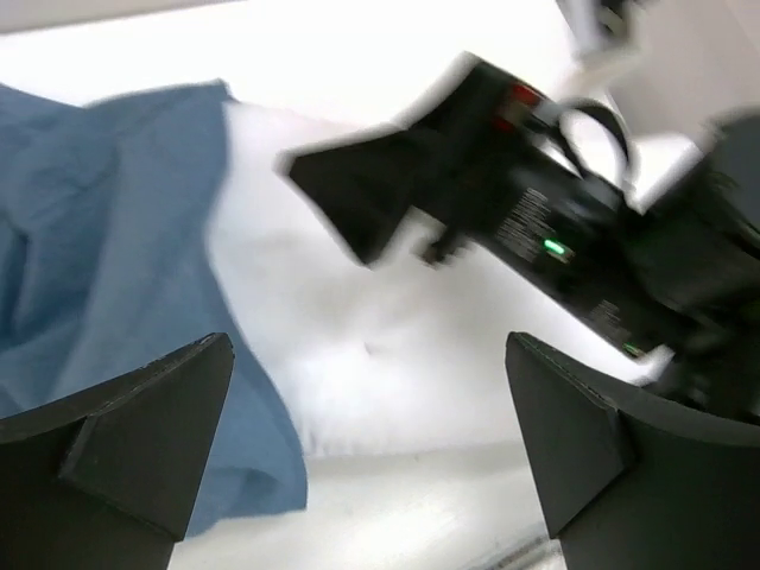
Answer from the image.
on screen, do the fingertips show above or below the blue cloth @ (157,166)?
below
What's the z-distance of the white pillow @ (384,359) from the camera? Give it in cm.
approximately 41.1 cm
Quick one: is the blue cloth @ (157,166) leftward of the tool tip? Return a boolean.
true
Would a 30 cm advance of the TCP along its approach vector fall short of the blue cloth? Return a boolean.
false
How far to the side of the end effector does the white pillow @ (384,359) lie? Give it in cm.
right 0.7 cm
